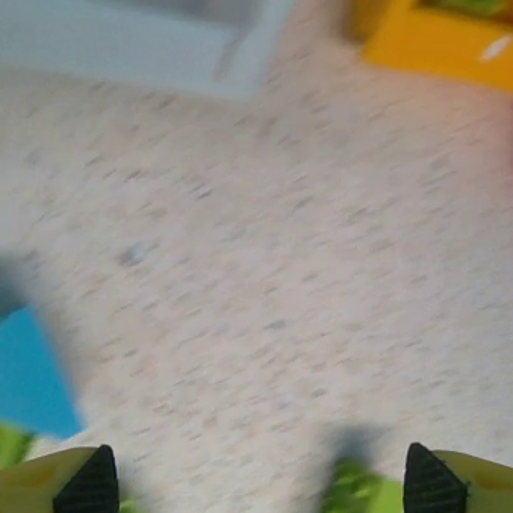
Decreasing the gripper's distance from the white bin seen at x=105, y=21 requires a lateral move to the left.
best vertical move in the frame to get away from the white bin seen at x=105, y=21: down
